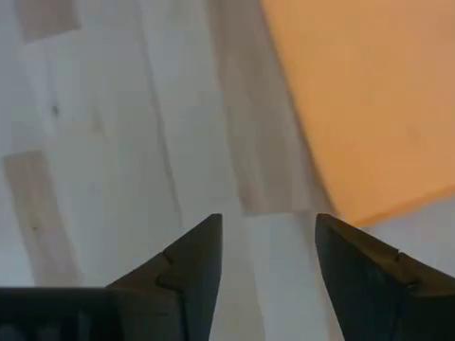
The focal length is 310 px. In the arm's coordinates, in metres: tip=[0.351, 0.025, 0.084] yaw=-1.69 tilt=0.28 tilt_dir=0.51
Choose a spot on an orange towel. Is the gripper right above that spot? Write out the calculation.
Orange towel: pixel (414, 71)
Going straight down, the gripper lands at: (280, 181)
Offset right in the image ≈ 0.077 m
Offset up in the image ≈ 0.068 m
Image right, in the arm's axes = (cos(yaw), sin(yaw)) = (cos(-1.69), sin(-1.69)) = (-0.119, -0.993)
Image up, in the arm's axes = (-sin(yaw), cos(yaw)) = (0.993, -0.119)
Move = offset right × image right + offset up × image up = 0.077 × (-0.119, -0.993) + 0.068 × (0.993, -0.119) = (0.058, -0.085) m
Goal = tip + move = (0.351, 0.025) + (0.058, -0.085) = (0.409, -0.060) m
Distance to move = √(0.058² + (-0.085)²) = 0.103 m
Lined up (within 0.02 m)? 0.103 ≥ 0.02, so no
